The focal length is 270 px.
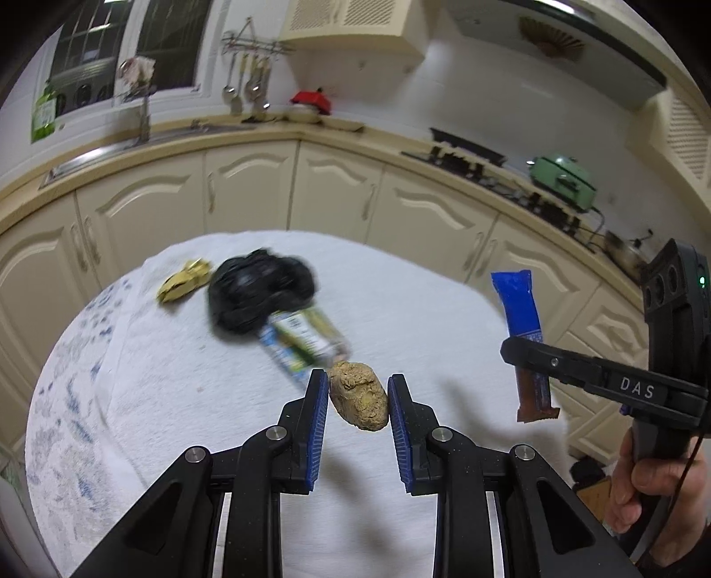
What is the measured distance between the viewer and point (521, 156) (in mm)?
1092

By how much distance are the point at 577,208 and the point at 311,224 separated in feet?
3.602

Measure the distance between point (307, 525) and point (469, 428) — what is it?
17.2cm

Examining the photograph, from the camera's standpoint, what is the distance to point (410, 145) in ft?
4.175

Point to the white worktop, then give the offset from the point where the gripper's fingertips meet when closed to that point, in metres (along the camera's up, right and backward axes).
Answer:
(178, 400), offset (-0.040, -0.152, -0.078)

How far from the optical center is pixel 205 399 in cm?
21.8

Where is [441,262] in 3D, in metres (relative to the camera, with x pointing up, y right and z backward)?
(0.189, 0.317, -1.036)

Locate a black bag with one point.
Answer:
[258,291]

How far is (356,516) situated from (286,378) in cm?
13.8

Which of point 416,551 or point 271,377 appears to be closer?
point 416,551

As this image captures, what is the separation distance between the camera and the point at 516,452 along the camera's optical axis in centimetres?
6.7

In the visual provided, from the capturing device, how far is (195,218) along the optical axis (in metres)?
0.830

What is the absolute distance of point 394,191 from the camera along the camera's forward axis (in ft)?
3.245

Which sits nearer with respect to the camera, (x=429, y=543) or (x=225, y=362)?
(x=429, y=543)

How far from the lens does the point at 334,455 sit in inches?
8.16

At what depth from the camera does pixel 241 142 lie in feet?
2.655

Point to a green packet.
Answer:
(307, 345)

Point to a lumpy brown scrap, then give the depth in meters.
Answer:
[359,395], 0.118 meters

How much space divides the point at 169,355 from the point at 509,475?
0.950ft

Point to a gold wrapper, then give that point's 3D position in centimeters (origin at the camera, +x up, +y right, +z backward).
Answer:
(185, 280), at (3.8, -19.7, -29.3)

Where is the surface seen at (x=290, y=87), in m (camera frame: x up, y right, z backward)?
(1.375, -0.401, -1.345)

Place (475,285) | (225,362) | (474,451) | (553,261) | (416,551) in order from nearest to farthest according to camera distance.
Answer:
(474,451)
(416,551)
(225,362)
(553,261)
(475,285)
